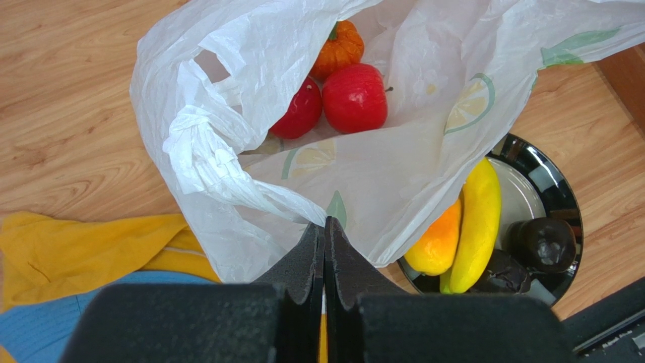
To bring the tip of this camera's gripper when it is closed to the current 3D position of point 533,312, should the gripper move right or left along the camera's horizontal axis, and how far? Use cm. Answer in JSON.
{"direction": "right", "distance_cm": 2.1}

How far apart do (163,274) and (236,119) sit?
0.908ft

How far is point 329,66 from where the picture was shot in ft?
1.250

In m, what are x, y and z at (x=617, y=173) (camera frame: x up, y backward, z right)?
(0.015, -0.410, 0.368)

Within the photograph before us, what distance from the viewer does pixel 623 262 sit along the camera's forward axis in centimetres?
38.4

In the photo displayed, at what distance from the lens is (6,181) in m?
0.385

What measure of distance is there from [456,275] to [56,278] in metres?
0.417

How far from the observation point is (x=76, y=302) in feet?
1.084

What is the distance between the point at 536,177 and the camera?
1.264 feet

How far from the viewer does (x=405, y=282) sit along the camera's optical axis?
361 millimetres

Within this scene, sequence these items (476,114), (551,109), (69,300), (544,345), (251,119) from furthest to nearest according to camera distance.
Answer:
(551,109) > (69,300) > (476,114) > (251,119) > (544,345)

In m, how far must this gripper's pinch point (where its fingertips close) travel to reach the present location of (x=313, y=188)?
0.121

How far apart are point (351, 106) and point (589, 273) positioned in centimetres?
34.0

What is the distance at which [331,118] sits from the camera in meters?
0.363

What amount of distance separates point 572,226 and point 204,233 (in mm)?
399

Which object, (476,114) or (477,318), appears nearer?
(477,318)

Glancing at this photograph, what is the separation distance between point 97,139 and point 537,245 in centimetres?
51.4

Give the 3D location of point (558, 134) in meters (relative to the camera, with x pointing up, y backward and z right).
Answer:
(0.065, -0.420, 0.300)

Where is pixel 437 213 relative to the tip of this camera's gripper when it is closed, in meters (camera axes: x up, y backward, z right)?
(0.001, -0.056, 0.070)

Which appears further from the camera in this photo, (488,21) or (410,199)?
(488,21)

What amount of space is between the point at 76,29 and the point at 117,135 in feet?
0.552

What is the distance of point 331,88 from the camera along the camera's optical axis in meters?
0.355

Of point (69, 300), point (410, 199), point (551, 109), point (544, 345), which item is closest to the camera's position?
point (544, 345)

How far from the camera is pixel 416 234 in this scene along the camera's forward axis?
198mm

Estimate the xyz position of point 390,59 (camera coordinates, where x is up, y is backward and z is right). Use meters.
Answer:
(0.149, -0.386, 0.075)

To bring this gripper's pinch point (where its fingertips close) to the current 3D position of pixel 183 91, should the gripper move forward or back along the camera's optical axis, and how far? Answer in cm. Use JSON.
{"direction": "back", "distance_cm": 1.8}

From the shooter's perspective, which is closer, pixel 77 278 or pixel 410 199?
pixel 410 199
